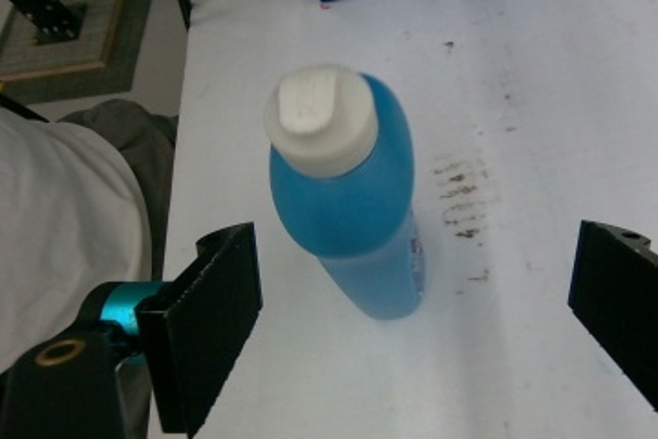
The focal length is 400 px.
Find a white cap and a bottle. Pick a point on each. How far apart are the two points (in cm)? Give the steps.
White cap: at (320, 107), depth ≈ 10.4 cm
Bottle: at (337, 123), depth ≈ 10.5 cm
Offset in the image plane ≈ 0.6 cm
Depth offset = 10.5 − 10.4 = 0.1 cm
Straight-line distance = √(offset in the image plane² + depth offset²) = √(0.6² + 0.1²) = 0.6 cm
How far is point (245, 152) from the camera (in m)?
0.346
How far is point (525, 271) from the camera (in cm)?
27.6
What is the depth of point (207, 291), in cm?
7.5
